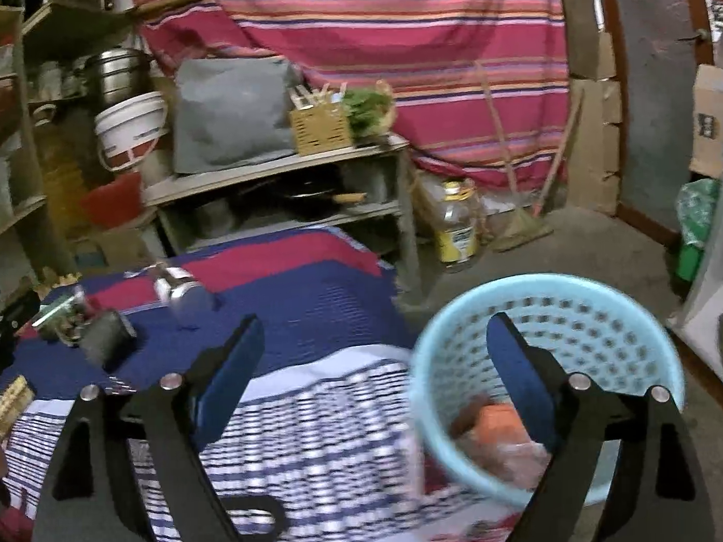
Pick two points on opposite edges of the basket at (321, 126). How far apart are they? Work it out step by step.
Physical size ≈ 15.4 cm
Edges: (293, 133), (348, 122)
Size in pixels = √((348 − 293)² + (133 − 122)²) = 56 px
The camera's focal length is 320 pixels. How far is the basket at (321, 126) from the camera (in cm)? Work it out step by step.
Depth = focal length × physical size / size in pixels = 320 × 15.4 / 56 = 88.0 cm
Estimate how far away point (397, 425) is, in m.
0.197
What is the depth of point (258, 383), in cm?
26.0
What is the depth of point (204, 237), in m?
0.953
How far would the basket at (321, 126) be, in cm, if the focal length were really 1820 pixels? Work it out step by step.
Depth = focal length × physical size / size in pixels = 1820 × 15.4 / 56 = 500.5 cm
